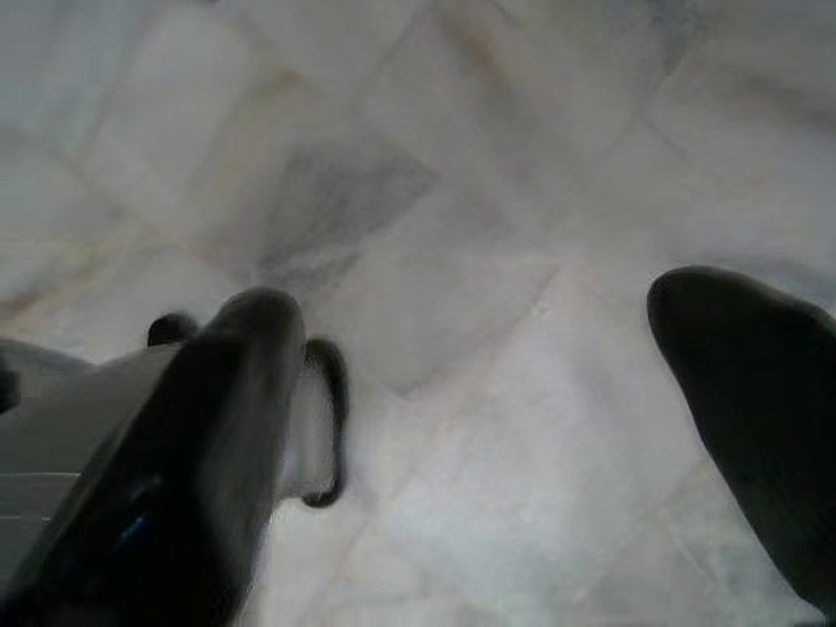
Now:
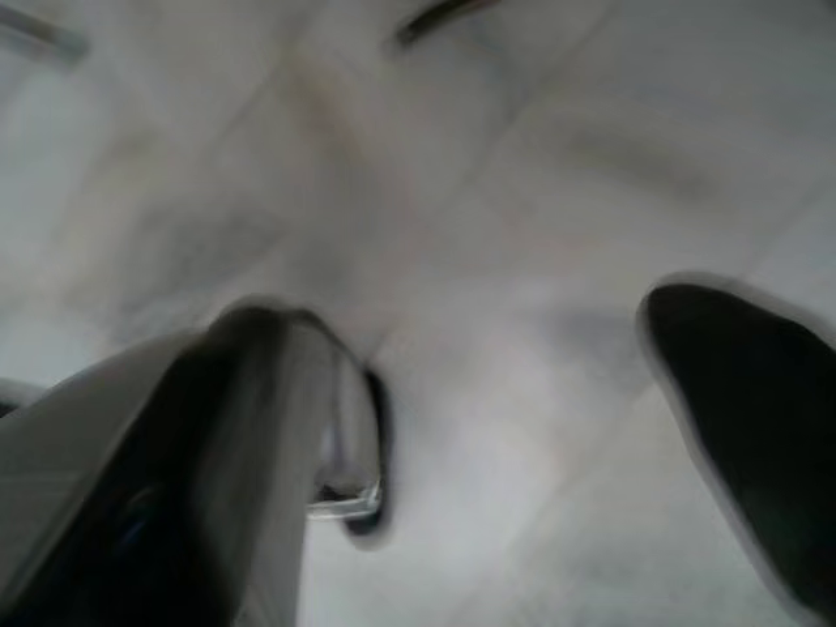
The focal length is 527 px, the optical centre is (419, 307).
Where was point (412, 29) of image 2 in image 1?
out of view
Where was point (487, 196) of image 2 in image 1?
[652, 142]
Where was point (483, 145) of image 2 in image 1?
[647, 91]
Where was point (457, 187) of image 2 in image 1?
[622, 132]
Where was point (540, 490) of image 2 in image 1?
hidden
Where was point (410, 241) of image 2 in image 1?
[576, 185]
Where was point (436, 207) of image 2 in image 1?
[601, 151]
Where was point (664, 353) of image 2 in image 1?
on the gripper
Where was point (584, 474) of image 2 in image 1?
hidden
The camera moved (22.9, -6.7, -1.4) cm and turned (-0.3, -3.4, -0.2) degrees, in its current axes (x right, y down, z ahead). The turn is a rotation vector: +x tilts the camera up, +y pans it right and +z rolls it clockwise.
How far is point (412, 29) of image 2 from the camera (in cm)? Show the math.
In image 1: out of view, so can't triangulate
Estimated depth ≈ 57.9 cm
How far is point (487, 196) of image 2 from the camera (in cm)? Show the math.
In image 1: (652, 142)
Lens distortion: small
Without the rotation = (652, 142) rotated by (0.3, 3.4, 0.2) degrees = (691, 135)
Shift in x = 691 - 487 = 204 px
Pixels from centre = 691 - 419 = 272 px
Depth = (focal length * move right - pixels from centre * move ahead) / shift = (527 * 22.9 - 272 * (-1.4)) / 204 = (12068.3 - (-380.8)) / 204 = 12449.1 / 204 = 61.0 cm
